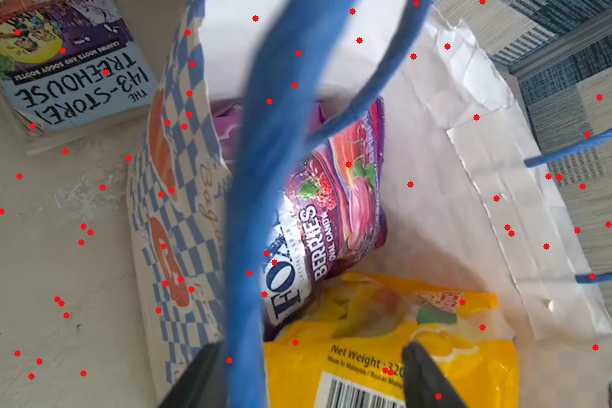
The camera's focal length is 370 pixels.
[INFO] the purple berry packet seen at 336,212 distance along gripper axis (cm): 15
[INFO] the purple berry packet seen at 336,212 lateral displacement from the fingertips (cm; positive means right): +2
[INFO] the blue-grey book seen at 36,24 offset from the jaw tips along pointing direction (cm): 29
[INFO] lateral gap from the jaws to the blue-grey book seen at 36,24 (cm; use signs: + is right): -25
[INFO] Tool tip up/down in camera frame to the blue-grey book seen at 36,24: up
